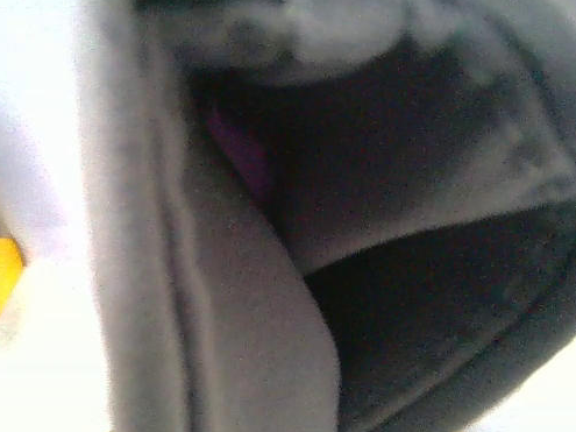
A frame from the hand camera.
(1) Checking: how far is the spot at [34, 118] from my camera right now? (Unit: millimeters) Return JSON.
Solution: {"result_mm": 182}
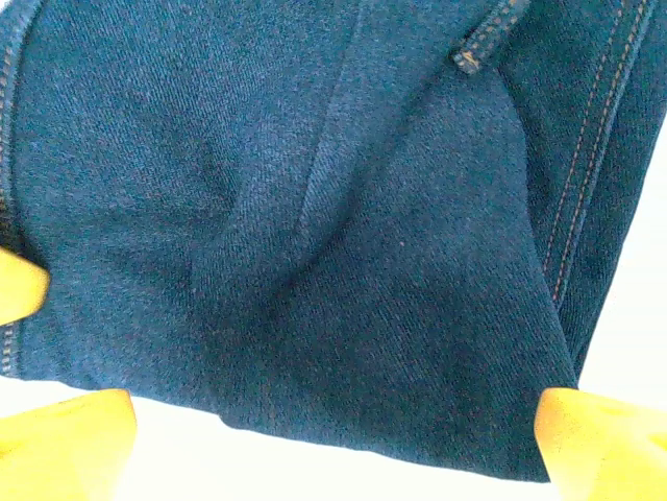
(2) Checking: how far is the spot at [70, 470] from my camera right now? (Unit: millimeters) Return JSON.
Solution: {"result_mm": 72}
